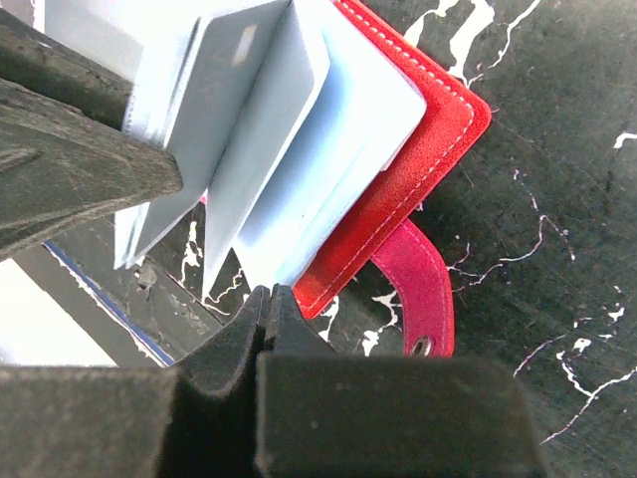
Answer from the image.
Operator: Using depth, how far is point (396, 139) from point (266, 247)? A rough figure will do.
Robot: 6 centimeters
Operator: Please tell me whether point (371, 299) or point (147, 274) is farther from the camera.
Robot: point (147, 274)
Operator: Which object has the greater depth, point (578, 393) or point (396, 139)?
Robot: point (578, 393)
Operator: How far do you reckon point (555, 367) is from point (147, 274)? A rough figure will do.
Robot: 21 centimeters
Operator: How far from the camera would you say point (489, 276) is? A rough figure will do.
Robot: 14 centimeters
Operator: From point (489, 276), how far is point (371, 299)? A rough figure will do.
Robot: 4 centimeters
